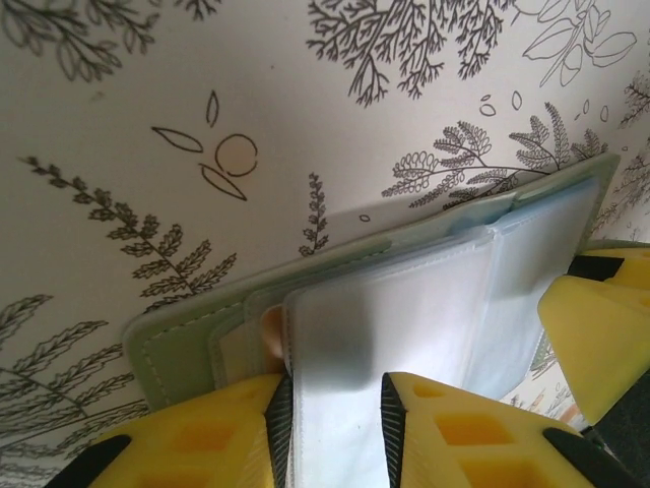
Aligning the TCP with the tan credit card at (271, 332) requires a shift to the left.
